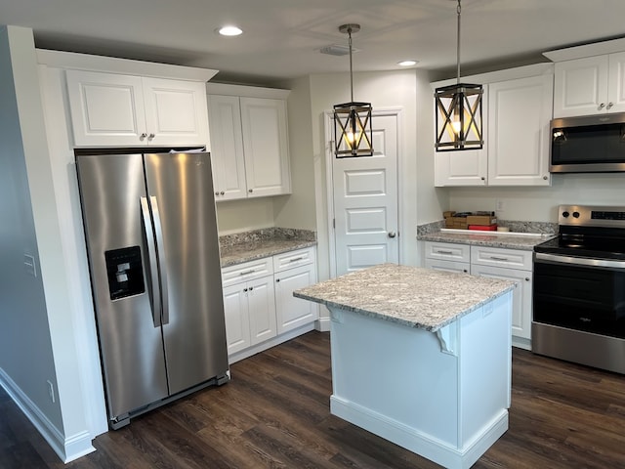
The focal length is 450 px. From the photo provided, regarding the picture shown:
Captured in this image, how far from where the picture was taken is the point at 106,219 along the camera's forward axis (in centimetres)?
277

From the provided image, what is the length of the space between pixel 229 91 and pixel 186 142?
0.93m

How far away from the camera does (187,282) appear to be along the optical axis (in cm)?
318

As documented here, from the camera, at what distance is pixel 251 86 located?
168 inches

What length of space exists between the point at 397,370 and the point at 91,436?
1.95 meters

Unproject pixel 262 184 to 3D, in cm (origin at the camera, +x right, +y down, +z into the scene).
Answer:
(-48, -48, 430)

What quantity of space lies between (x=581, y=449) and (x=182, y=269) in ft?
8.71

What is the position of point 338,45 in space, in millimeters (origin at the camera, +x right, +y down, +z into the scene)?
(182, -1326, 3176)

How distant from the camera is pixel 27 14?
2256mm

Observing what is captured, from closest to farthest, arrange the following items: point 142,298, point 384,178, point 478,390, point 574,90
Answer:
point 478,390
point 142,298
point 574,90
point 384,178

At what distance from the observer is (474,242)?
3.95 metres

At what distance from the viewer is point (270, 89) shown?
13.9 ft

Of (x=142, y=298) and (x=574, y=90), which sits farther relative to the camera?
(x=574, y=90)

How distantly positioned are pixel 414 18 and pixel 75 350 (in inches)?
112

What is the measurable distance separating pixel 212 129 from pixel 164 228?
125 centimetres

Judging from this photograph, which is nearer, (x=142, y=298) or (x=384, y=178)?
(x=142, y=298)

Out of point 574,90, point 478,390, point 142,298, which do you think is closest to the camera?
point 478,390

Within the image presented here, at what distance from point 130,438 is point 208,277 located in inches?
45.0

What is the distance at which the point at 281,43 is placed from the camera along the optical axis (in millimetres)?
3076

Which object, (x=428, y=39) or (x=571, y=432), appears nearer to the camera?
(x=571, y=432)

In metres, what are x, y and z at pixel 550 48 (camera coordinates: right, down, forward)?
(1.87, -1.47, 3.56)

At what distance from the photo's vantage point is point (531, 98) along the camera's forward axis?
379cm

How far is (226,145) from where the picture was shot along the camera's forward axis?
4.01m
